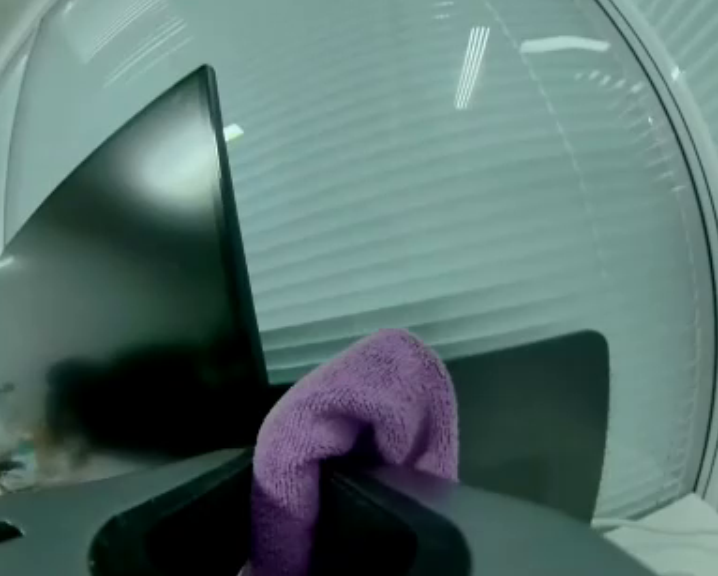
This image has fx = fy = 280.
Input: As seen in the photo, which lies farther from the camera: the spot at pixel x=261, y=511 or the spot at pixel x=293, y=134?
1: the spot at pixel x=293, y=134
2: the spot at pixel x=261, y=511
Output: 1
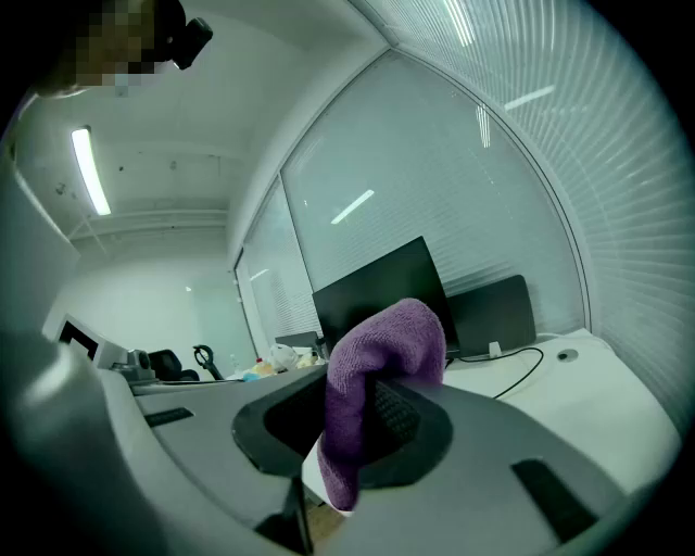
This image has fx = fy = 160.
Input: As seen in the photo, which lies farther from the camera: the spot at pixel x=224, y=361 or the spot at pixel x=391, y=191?
1: the spot at pixel x=224, y=361
2: the spot at pixel x=391, y=191
Output: 1
